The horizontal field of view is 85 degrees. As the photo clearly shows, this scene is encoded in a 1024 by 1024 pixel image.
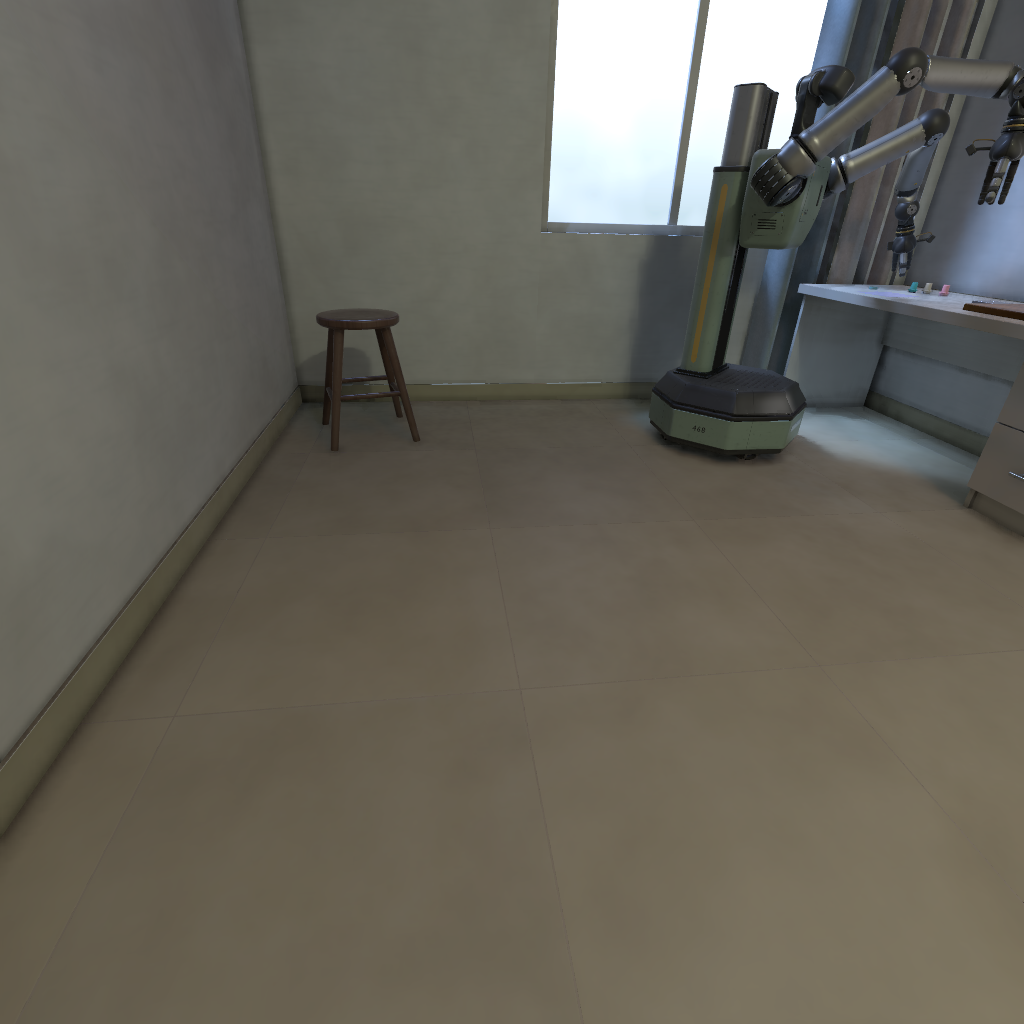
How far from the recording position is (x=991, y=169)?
5.000 feet

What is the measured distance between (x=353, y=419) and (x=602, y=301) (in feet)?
4.017

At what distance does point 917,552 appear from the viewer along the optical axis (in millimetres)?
1490

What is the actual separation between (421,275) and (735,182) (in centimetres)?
124.1

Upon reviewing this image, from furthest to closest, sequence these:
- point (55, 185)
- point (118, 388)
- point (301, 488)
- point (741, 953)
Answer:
point (301, 488) > point (118, 388) > point (55, 185) > point (741, 953)

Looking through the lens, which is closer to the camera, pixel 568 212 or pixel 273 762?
pixel 273 762

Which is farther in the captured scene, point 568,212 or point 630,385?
point 630,385

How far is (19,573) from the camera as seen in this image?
81.9cm

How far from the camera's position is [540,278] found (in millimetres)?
2408

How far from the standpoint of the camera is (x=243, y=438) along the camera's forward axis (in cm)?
177.4

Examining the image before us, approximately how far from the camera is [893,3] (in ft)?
6.908

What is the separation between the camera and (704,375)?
2071mm

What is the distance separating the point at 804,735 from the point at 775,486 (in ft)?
3.550

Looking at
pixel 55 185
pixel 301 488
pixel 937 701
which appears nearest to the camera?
pixel 55 185

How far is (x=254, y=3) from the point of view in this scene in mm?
1879

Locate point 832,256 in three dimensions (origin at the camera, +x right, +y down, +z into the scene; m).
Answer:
(1.383, -1.102, 2.379)

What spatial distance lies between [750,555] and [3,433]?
5.027 feet

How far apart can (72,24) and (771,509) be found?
1941 mm

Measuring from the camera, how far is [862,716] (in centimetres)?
98.5

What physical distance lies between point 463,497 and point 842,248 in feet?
6.740

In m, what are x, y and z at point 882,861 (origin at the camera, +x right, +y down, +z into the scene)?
(0.511, 0.482, 0.760)

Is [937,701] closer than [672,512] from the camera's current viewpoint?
Yes

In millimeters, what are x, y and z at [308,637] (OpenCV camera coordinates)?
(-417, 257, 1130)
